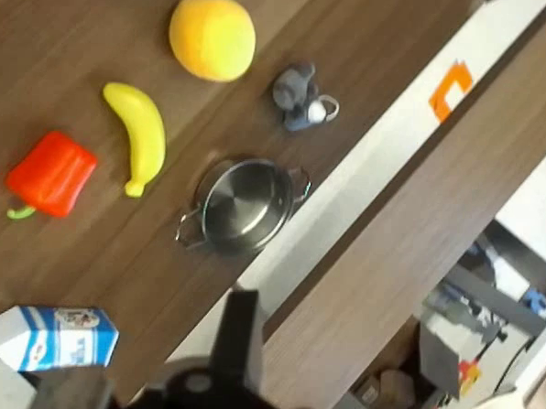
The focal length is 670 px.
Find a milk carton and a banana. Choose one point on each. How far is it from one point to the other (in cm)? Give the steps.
Milk carton: pixel (69, 339), depth ≈ 56.4 cm
Banana: pixel (139, 135), depth ≈ 52.5 cm
Gap in the image plane ≈ 17.9 cm
Depth gap = 56.4 - 52.5 = 3.9 cm
Total distance = sqrt(gap in the image plane^2 + depth gap^2) = sqrt(17.9^2 + 3.9^2) = 18.3 cm
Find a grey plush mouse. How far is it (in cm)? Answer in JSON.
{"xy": [295, 97], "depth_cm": 60.4}
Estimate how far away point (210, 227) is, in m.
0.635
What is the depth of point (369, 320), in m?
0.611
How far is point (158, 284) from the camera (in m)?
0.634
